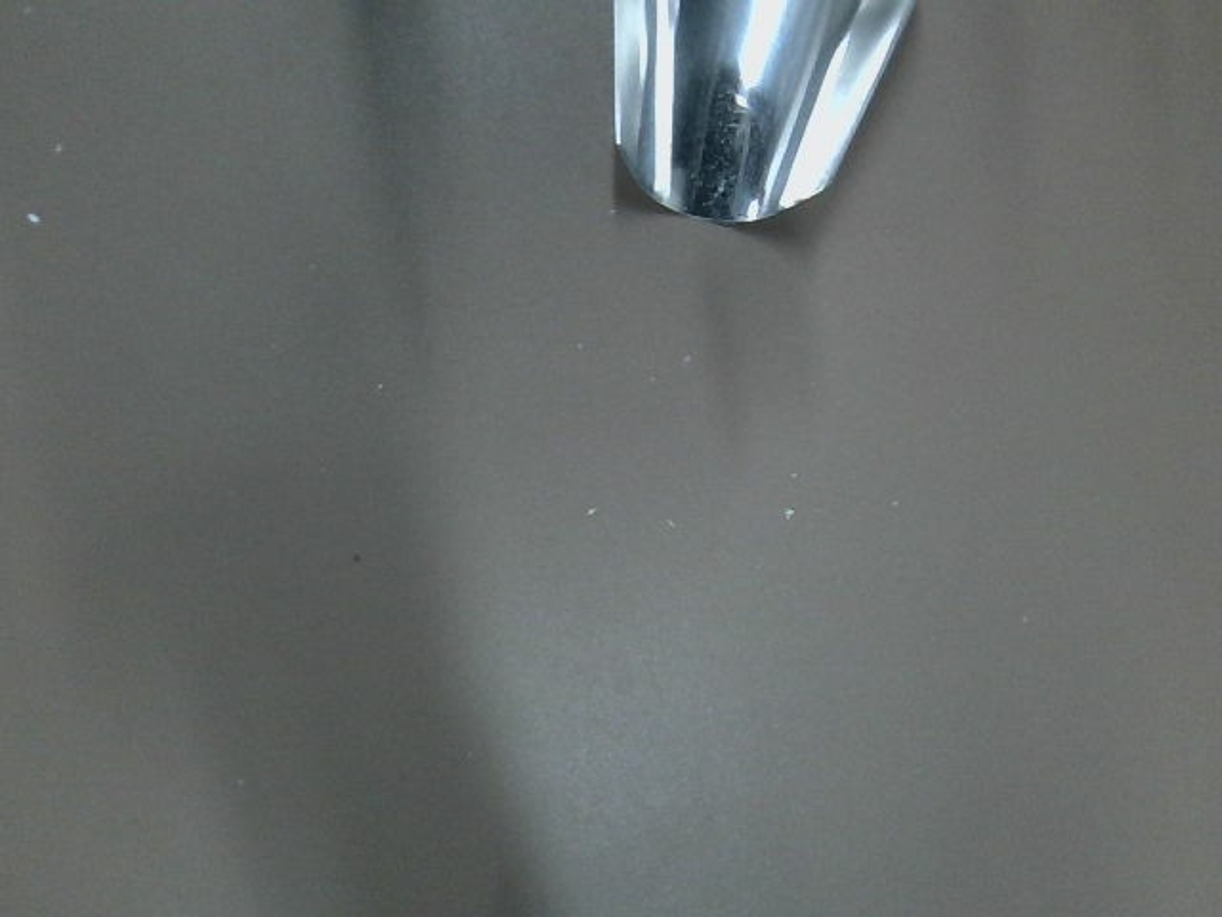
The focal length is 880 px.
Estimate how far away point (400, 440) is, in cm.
29.3
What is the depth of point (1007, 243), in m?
0.299
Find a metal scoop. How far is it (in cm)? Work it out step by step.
Position in the image: (760, 107)
Endpoints: (613, 112), (865, 112)
Apparent size = 865 - 613 = 252 px
Actual size: about 8.0 cm
Depth = focal length * actual size / apparent size = 880 * 8.0 / 252 = 27.9 cm
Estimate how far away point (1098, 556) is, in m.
0.312
